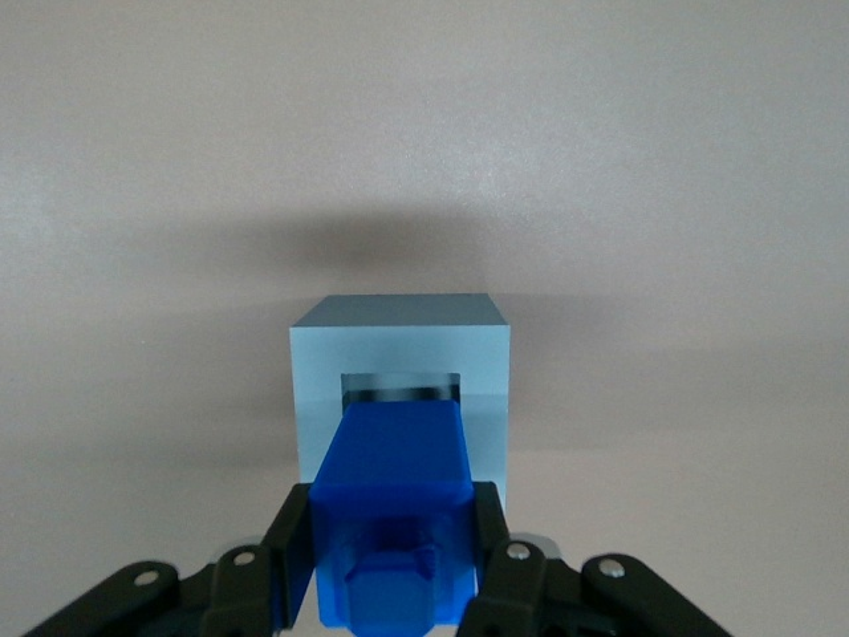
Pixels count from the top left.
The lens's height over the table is 0.286m.
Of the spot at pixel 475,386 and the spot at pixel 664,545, the spot at pixel 664,545 is lower.
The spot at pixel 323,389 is 0.081m above the table.
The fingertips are 0.144m off the table.
